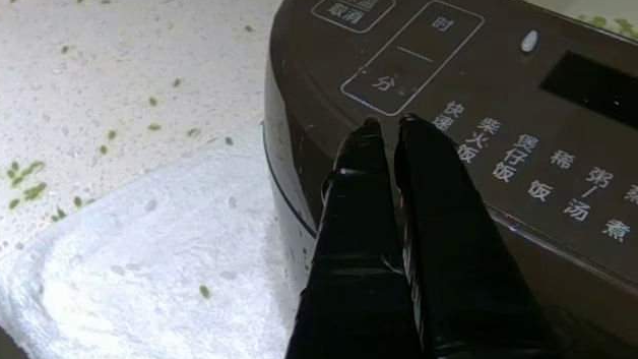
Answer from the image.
**Question:** How far does the camera sit from the white cloth seen at x=152, y=308? No need to be exact.
**Answer:** 35 centimetres.

**Question:** Does the camera see pixel x=627, y=124 from a shorter distance than pixel x=172, y=249? Yes or no?
**Answer:** Yes.

**Question:** From the camera, how far is pixel x=321, y=34? No need to be exact.
**Answer:** 19 centimetres.

